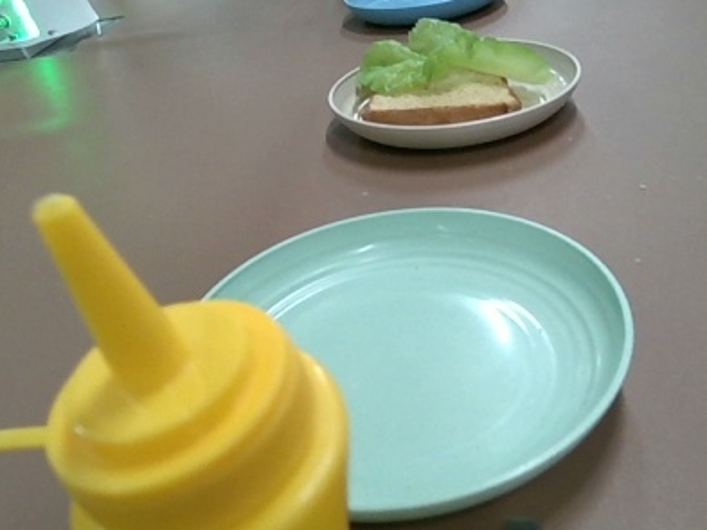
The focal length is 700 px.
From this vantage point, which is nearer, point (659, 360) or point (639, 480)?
point (639, 480)

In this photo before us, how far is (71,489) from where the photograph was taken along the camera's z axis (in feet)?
0.276

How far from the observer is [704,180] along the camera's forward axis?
0.412 m

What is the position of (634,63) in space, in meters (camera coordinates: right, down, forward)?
(0.242, -0.174, 0.594)

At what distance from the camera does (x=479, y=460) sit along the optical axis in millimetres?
252

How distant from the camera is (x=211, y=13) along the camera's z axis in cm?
102.8

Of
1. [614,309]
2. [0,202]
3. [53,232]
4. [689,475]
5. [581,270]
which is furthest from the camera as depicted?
[0,202]

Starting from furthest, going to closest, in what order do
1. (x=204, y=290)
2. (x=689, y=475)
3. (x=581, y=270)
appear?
1. (x=204, y=290)
2. (x=581, y=270)
3. (x=689, y=475)

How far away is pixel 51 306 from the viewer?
0.419 m

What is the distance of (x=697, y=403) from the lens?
0.267 meters

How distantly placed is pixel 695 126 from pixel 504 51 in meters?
0.167

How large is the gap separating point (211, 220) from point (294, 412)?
15.79 inches

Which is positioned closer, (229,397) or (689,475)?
(229,397)

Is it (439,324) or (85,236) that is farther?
(439,324)

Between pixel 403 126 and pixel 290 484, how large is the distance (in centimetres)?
42.1

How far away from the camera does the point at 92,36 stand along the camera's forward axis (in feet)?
3.363

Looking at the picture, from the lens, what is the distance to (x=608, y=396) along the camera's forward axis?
0.240 meters

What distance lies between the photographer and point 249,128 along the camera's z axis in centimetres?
61.0

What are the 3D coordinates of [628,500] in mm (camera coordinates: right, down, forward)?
(96, 83, 236)

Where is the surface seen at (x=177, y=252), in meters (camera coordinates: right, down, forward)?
(-0.112, -0.008, 0.448)

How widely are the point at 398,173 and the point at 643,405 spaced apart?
0.264m

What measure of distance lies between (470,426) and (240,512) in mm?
199

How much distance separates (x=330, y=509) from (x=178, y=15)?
3.523 ft
